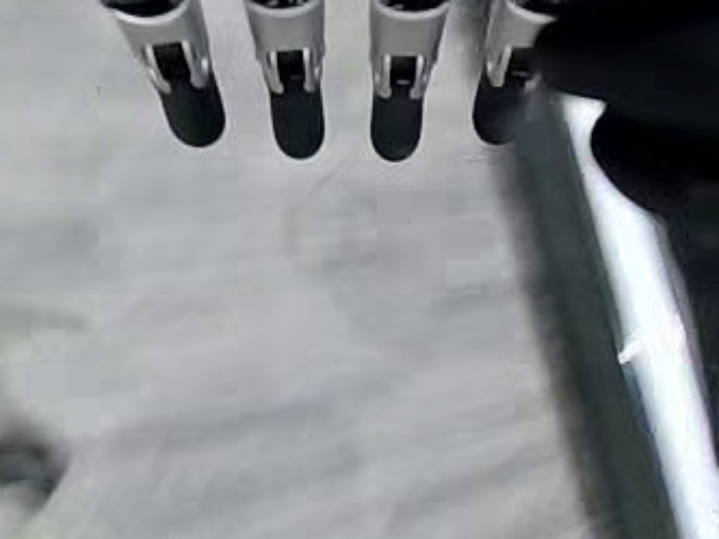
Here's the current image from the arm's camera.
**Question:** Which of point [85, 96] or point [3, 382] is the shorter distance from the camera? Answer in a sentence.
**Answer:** Between point [85, 96] and point [3, 382], the one closer to the camera is point [3, 382].

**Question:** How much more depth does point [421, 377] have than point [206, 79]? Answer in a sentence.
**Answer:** From the viewpoint, point [421, 377] is farther than point [206, 79] by approximately 21.1 inches.

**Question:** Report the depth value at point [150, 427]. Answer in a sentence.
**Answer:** The photo places point [150, 427] at a depth of 22.9 inches.

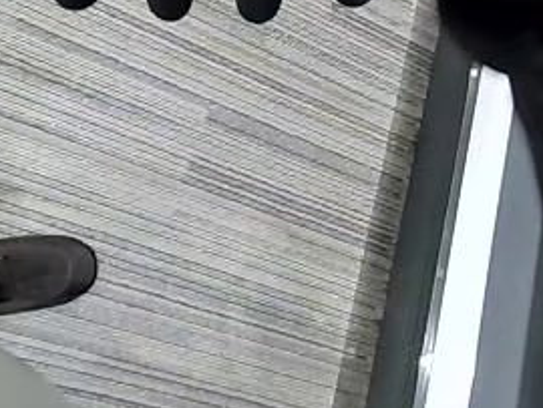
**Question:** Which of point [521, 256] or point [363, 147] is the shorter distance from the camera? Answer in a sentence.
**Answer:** Between point [521, 256] and point [363, 147], the one closer to the camera is point [521, 256].

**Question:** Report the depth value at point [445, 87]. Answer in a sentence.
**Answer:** The photo places point [445, 87] at a depth of 29.0 inches.

